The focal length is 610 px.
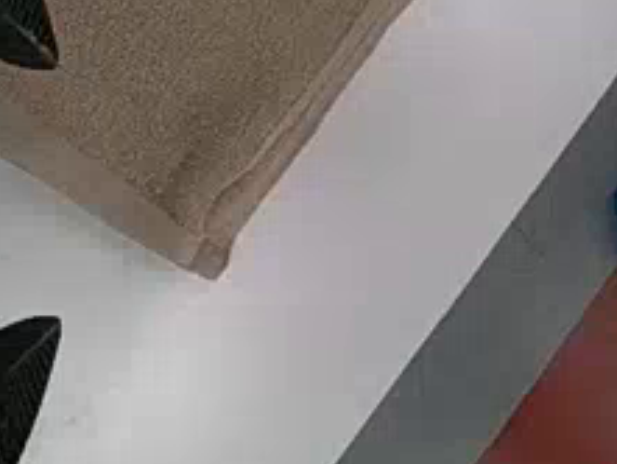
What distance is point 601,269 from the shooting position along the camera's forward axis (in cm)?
193.2

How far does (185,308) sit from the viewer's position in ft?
0.930

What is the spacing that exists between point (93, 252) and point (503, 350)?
67.79 inches

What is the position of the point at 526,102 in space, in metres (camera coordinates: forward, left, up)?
(0.349, -0.125, 0.075)

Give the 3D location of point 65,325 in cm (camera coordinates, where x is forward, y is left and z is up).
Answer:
(25.7, 10.4, -4.0)

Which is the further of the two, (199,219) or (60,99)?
(199,219)

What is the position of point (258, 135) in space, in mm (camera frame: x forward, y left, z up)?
(266, 22, 43)

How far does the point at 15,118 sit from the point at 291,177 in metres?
0.125

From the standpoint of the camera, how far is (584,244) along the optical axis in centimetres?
184.3

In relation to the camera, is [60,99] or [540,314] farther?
[540,314]

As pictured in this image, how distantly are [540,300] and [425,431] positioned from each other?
1.663 ft

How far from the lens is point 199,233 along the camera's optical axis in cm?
26.2

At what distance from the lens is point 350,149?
30.0 cm

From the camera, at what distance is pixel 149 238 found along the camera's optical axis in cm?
24.9

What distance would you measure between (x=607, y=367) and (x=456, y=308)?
2.754 ft

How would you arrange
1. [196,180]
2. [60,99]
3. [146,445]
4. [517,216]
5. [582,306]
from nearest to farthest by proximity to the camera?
1. [60,99]
2. [196,180]
3. [146,445]
4. [517,216]
5. [582,306]

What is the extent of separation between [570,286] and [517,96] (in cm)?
168.4

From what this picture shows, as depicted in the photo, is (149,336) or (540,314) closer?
(149,336)

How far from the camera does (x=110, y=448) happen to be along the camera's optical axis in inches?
11.35

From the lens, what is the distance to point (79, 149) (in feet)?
0.745

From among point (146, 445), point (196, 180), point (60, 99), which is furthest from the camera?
point (146, 445)

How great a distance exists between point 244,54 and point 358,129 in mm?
77

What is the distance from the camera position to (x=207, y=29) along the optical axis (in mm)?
236
